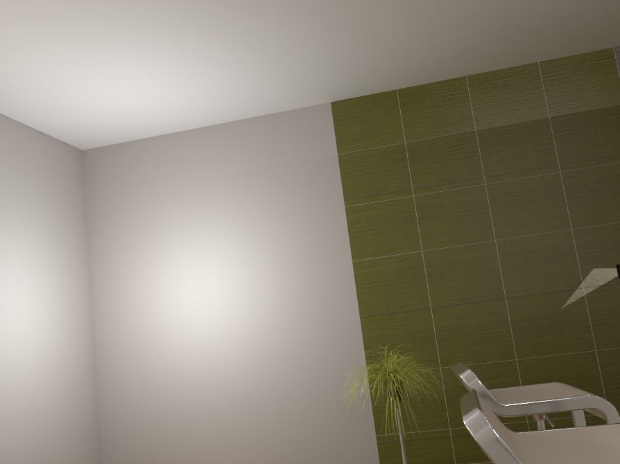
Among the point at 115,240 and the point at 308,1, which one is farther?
the point at 115,240

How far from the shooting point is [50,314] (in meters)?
4.45

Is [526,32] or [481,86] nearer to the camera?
[526,32]

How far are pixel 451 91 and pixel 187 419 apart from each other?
317 centimetres

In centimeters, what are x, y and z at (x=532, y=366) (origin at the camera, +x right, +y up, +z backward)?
(153, -92, -422)

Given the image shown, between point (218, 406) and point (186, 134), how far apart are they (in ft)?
7.09

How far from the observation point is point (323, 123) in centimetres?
476

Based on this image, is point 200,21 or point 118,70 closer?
point 200,21

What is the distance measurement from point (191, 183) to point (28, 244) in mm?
1284

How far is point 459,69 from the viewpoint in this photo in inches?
175

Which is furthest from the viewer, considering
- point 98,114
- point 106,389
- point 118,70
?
point 106,389

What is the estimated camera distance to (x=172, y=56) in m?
3.70

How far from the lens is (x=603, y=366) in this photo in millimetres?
4119

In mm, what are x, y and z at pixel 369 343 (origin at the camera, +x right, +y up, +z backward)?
(435, -807, -4469)

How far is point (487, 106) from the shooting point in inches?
177

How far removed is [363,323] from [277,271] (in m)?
0.76

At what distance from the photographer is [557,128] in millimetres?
4380

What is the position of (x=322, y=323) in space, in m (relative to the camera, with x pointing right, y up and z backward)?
(0.10, -0.67, -4.56)

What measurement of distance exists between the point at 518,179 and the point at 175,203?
8.64 feet

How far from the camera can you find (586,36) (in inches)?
162

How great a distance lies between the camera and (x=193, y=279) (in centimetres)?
483

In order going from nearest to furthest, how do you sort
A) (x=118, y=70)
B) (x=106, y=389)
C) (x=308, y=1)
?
(x=308, y=1) < (x=118, y=70) < (x=106, y=389)

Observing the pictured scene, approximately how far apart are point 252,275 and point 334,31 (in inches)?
77.5
